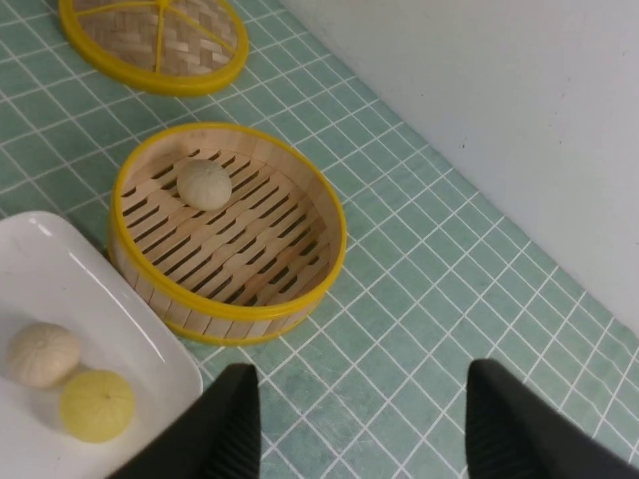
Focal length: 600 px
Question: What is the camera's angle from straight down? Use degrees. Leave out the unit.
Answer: 42

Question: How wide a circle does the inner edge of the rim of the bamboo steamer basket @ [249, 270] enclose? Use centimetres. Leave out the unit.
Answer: 21.7

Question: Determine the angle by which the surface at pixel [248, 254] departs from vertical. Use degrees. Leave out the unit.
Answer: 89

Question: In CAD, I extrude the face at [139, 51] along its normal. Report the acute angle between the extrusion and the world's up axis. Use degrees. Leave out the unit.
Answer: 11

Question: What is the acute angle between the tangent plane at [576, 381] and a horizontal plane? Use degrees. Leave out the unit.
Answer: 0

